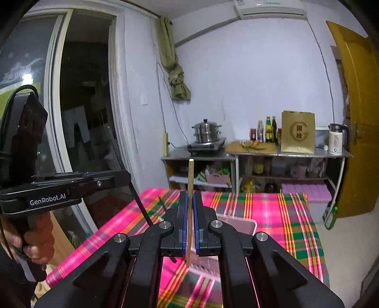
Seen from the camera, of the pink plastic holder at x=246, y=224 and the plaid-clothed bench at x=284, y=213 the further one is the plaid-clothed bench.
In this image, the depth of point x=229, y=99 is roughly 142 cm.
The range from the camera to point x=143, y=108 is 123 cm.
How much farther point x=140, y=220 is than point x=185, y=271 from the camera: 23 cm.
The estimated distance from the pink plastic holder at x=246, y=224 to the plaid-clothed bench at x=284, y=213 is 27 cm.
